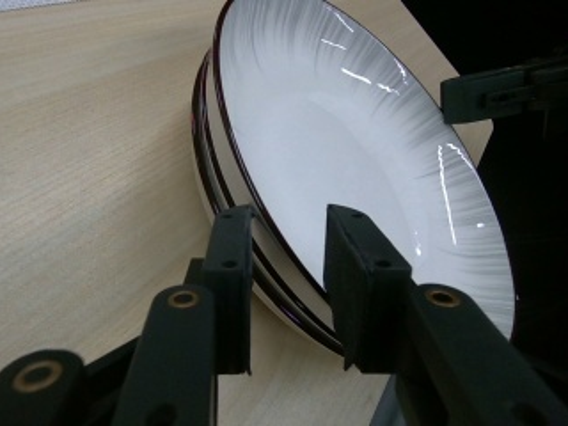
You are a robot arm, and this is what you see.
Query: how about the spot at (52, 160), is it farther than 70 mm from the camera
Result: yes
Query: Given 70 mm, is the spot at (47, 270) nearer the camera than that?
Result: no
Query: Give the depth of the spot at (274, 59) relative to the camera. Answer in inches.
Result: 7.7 in
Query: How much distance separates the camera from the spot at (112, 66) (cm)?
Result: 16.8 cm
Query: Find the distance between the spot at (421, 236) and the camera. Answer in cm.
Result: 23.0 cm
